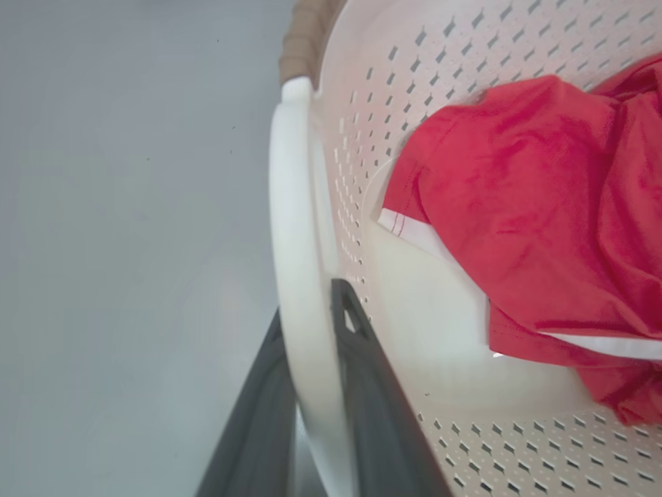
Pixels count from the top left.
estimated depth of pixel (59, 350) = 0.235 metres.
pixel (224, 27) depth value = 0.229 metres.
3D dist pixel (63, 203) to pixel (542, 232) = 0.317 metres.
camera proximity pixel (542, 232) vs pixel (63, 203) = Pixel (542, 232).
